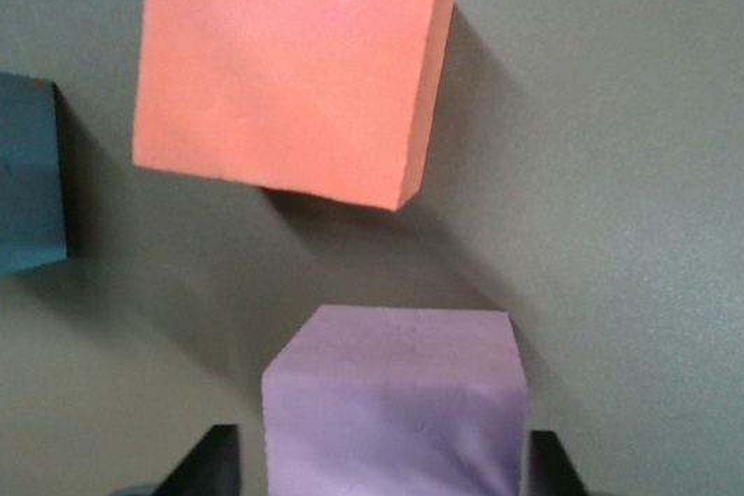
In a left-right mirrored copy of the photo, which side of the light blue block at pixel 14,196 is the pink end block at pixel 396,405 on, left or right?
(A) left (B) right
A
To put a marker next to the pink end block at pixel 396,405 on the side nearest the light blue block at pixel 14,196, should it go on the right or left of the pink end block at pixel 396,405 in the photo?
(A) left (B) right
A
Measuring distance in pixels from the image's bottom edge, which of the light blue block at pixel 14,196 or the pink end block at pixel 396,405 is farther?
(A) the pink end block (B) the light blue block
B
